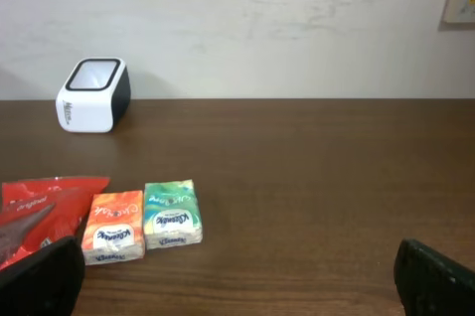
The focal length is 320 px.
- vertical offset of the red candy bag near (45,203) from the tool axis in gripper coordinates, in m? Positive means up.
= -0.126
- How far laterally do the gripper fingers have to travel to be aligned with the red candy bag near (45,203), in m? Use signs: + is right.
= -0.196
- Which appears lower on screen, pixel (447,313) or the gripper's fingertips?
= pixel (447,313)
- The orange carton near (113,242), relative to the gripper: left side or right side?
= left
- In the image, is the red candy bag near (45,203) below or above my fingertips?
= above
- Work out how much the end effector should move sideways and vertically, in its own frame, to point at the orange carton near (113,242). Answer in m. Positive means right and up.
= [-0.112, -0.135]
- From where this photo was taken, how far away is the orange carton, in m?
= 0.287
